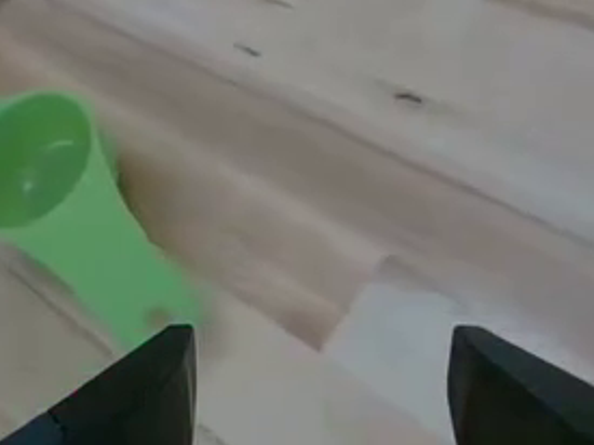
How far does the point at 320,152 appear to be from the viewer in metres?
0.28

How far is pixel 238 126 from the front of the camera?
0.980 feet

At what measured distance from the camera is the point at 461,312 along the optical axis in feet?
0.78

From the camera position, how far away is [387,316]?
0.24 metres

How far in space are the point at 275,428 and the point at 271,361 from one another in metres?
0.02

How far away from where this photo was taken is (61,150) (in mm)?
309

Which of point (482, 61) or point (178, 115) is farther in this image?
point (178, 115)

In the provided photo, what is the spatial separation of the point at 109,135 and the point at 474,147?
0.529 ft

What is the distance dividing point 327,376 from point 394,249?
0.05m

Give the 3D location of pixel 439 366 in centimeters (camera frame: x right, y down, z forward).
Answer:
(4.7, 4.7, 23.3)

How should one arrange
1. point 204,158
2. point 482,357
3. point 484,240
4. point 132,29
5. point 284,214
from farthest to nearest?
point 132,29, point 204,158, point 284,214, point 484,240, point 482,357

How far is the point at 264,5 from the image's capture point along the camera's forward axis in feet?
1.06

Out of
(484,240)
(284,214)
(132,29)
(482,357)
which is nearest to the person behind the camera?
(482,357)

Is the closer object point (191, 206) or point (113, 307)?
point (113, 307)

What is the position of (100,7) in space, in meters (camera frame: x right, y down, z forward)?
(-0.101, -0.110, 0.356)

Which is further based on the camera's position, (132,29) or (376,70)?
(132,29)

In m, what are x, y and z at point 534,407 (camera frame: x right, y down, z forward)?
(0.026, 0.021, 0.079)

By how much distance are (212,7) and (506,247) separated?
0.18 meters

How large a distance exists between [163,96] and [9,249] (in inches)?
3.84

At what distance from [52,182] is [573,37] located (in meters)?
0.22

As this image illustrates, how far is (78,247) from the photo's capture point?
256mm

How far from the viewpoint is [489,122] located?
26.6 centimetres

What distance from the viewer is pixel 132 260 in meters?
0.25
